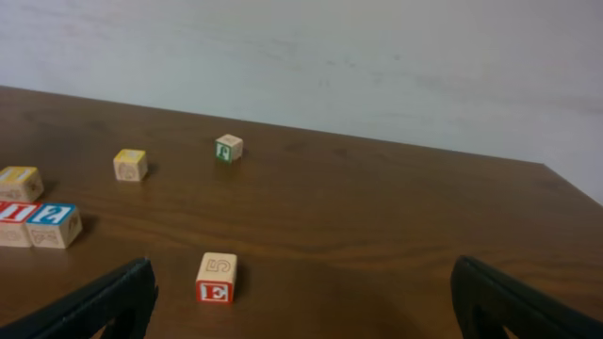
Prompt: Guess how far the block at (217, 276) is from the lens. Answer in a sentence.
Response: Measured from the camera, the block at (217, 276) is 10.0 inches away.

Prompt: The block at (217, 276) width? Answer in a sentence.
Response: Width-wise, the block at (217, 276) comes in at 1.2 inches.

